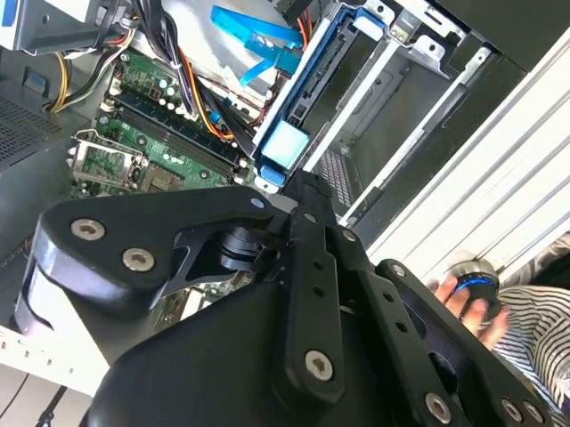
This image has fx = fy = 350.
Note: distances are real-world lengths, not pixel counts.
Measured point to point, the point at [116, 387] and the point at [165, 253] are 0.03 meters apart.
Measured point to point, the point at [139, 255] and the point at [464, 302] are 0.45 meters apart.
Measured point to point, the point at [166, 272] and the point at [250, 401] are 0.03 meters apart.
